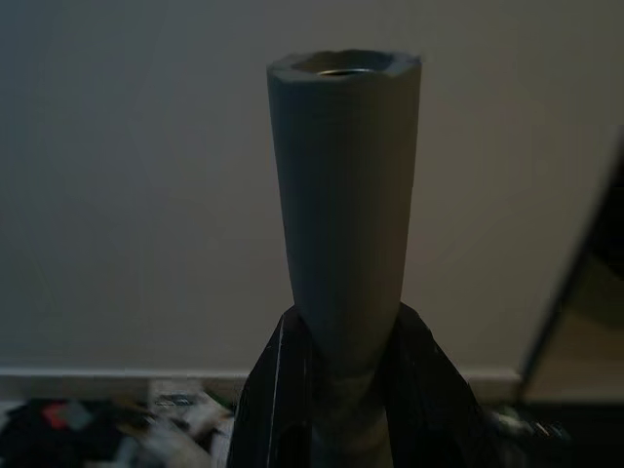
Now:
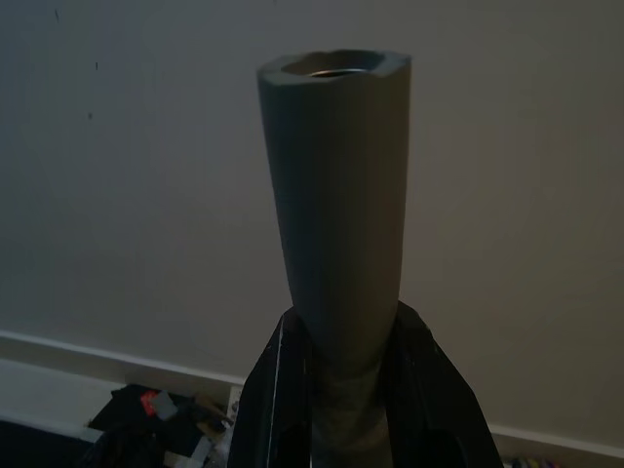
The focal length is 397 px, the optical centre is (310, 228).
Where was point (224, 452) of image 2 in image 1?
[155, 449]
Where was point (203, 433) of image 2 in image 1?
[125, 434]
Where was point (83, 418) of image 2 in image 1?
out of view
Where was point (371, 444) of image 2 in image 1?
on the gripper
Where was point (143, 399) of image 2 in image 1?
[48, 412]
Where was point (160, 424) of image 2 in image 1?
[74, 435]
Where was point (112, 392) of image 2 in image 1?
[9, 413]
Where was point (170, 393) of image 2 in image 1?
[80, 400]
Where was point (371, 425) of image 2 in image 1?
on the gripper
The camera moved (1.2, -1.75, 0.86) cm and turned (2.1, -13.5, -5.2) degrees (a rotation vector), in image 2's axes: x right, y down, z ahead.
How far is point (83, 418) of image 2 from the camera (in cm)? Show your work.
Same point in image 1: out of view, so can't triangulate
Depth ≈ 84.3 cm
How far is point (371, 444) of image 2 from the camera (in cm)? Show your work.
Same point in image 1: it moves with the camera, so can't triangulate
Depth ≈ 9.2 cm
